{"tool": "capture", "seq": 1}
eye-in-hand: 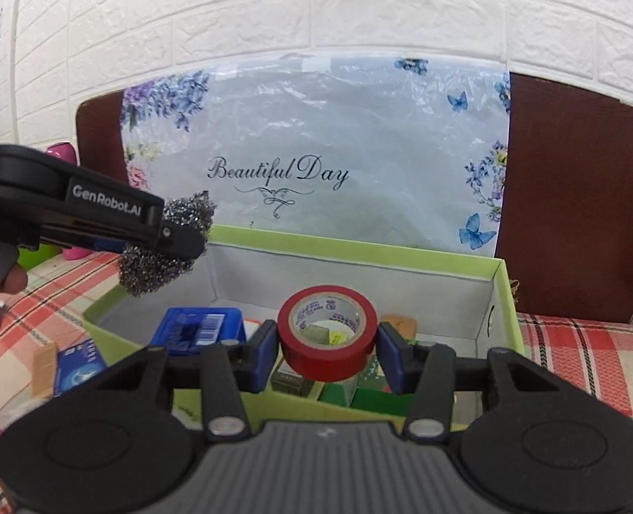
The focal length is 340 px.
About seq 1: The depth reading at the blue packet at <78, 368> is 22 cm.
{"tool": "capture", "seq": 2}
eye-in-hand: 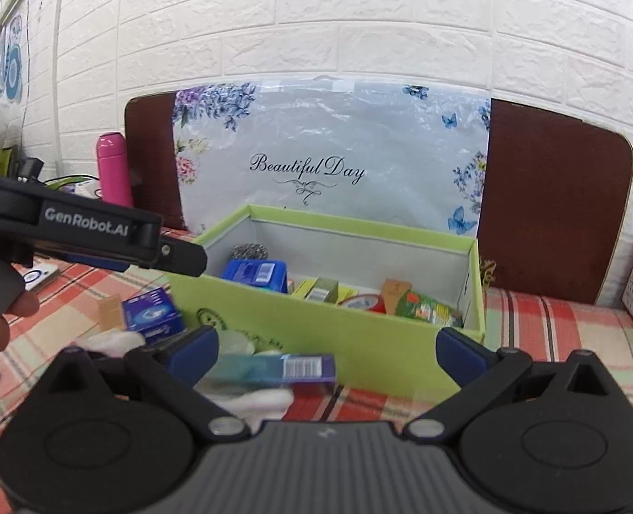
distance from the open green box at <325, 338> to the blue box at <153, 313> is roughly 17 cm
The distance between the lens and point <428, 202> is 41 cm.
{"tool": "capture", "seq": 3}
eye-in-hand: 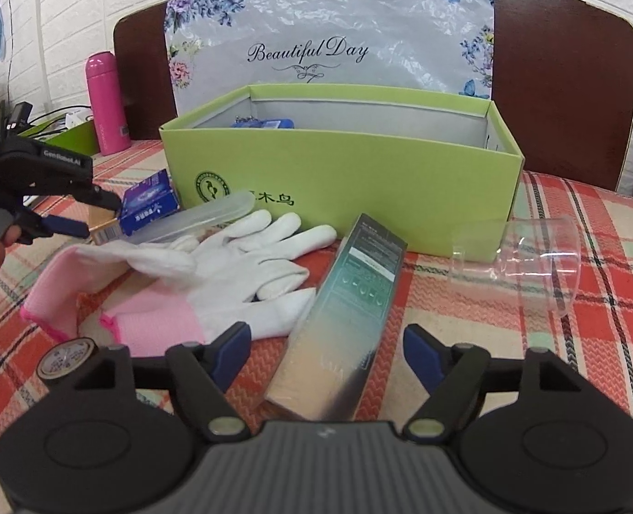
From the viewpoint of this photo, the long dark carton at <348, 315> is 14 cm away.
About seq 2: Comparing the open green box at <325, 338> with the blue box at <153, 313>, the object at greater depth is the blue box.
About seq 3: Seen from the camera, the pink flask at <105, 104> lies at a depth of 48 cm.
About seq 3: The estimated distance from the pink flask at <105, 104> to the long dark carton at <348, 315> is 60 cm.
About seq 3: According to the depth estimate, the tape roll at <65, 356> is 15 cm from the camera.
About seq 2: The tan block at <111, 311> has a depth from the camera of 33 cm.
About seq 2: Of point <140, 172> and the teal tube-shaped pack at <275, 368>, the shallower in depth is the teal tube-shaped pack at <275, 368>.
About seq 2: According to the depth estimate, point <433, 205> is 41 cm from the camera.
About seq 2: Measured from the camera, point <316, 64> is 41 cm away.
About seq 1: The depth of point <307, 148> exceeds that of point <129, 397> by 27 cm.
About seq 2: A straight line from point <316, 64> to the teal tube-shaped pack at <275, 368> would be 39 cm long.
